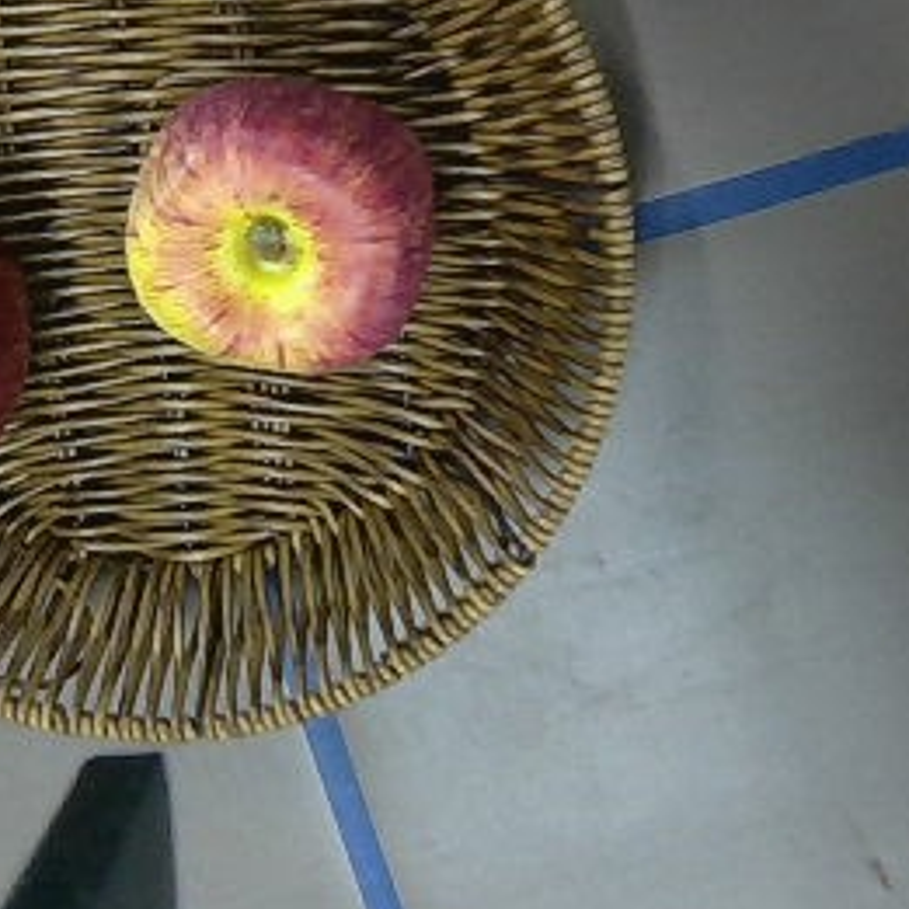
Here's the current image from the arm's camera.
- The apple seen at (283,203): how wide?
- That'd be about 6.8 cm.
